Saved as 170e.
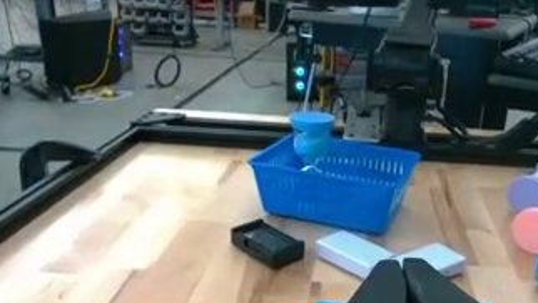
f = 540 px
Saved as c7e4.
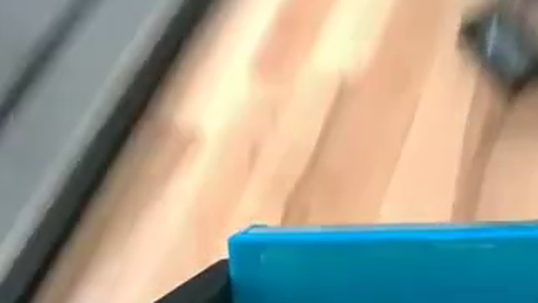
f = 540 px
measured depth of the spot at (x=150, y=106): 414mm
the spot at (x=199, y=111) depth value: 401mm
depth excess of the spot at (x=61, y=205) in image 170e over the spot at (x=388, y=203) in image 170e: 78mm
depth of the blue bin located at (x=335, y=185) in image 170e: 512mm
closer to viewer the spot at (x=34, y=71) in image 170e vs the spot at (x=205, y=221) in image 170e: the spot at (x=205, y=221) in image 170e
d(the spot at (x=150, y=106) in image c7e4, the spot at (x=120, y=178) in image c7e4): 59mm
